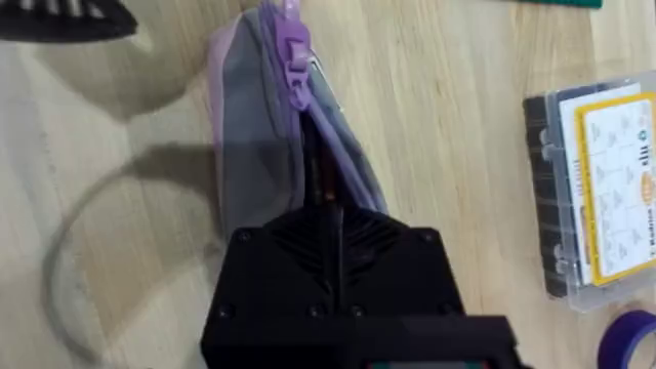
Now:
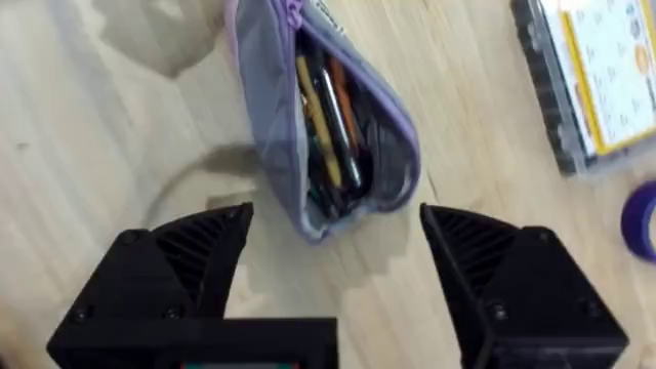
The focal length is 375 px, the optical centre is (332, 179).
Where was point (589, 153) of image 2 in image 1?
[585, 282]
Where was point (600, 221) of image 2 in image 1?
[579, 349]
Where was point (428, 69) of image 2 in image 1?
[429, 159]
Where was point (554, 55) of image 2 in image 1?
[564, 171]
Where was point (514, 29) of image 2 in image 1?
[523, 129]
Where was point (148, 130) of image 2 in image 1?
[75, 179]
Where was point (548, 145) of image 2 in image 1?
[540, 261]
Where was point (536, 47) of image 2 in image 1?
[545, 156]
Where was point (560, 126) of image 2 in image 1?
[558, 246]
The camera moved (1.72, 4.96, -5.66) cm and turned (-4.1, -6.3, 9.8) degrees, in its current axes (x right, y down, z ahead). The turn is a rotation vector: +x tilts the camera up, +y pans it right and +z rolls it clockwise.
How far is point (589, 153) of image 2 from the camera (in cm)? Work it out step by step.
Match in image 1: (585, 282)
Lens distortion: small
Corrected for the turn = (585, 282) rotated by (4.1, 6.3, -9.8) degrees = (659, 210)
Parallax in x = 659 - 589 = 70 px
Pixels from centre = 659 - 332 = 327 px
Depth = (focal length * move right - pixels from centre * move ahead) / parallax = (375 * 1.72 - 327 * (-5.66)) / 70 = (645 - (-1850.82)) / 70 = 2495.82 / 70 = 35.7 cm
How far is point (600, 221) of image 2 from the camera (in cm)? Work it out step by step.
Match in image 1: (579, 349)
Lens distortion: small
Corrected for the turn = (579, 349) rotated by (4.1, 6.3, -9.8) degrees = (661, 281)
Parallax in x = 661 - 600 = 61 px
Pixels from centre = 661 - 332 = 329 px
Depth = (focal length * move right - pixels from centre * move ahead) / parallax = (375 * 1.72 - 329 * (-5.66)) / 61 = (645 - (-1862.14)) / 61 = 2507.14 / 61 = 41.1 cm
